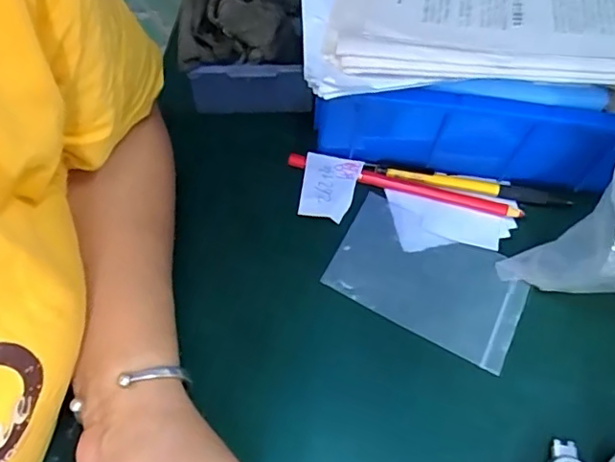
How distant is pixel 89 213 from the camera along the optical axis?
11.22 inches

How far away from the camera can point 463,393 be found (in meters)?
0.325

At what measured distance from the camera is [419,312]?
348 millimetres

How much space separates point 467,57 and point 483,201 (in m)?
0.118

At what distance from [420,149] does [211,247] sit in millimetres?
172

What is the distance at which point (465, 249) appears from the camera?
1.211 feet

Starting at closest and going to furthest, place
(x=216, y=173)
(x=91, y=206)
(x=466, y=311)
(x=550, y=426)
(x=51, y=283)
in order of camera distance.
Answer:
(x=51, y=283) < (x=91, y=206) < (x=550, y=426) < (x=466, y=311) < (x=216, y=173)

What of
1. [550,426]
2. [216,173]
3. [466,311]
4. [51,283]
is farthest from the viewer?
[216,173]

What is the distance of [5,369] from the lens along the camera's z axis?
21.6cm

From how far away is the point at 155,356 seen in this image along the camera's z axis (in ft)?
0.868

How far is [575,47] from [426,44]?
0.080 m

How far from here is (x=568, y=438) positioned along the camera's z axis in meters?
0.313

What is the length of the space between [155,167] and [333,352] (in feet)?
0.515

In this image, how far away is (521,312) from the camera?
1.155 feet

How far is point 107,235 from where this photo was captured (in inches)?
11.20

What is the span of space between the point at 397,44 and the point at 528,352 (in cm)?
20.5

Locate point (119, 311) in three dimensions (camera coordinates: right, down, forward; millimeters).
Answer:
(-95, 40, 273)

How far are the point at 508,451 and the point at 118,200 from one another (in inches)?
10.31

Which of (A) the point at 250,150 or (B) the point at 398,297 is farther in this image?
(A) the point at 250,150

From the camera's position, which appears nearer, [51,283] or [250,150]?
[51,283]

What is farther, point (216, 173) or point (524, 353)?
point (216, 173)

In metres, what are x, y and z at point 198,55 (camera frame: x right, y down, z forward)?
(-0.076, -0.122, 0.375)

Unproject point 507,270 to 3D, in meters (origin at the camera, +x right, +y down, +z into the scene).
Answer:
(0.133, 0.026, 0.359)
